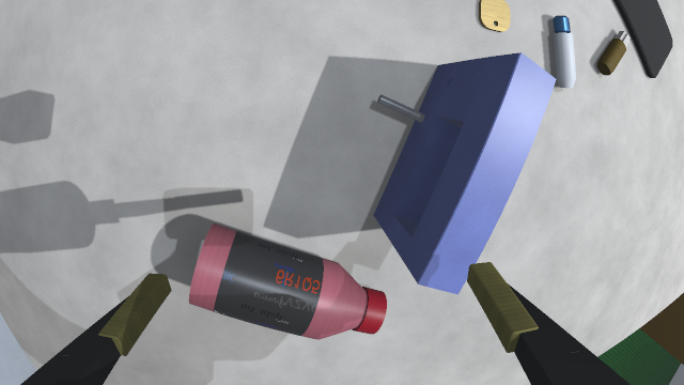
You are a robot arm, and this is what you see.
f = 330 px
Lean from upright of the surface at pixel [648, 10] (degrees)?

90°

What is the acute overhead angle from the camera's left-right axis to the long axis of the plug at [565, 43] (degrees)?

84°

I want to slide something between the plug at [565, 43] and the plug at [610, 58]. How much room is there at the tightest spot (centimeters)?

4 cm

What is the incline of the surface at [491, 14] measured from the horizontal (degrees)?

0°

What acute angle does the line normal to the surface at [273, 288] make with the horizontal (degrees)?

61°

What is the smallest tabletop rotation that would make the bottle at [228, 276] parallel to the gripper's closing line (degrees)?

25°

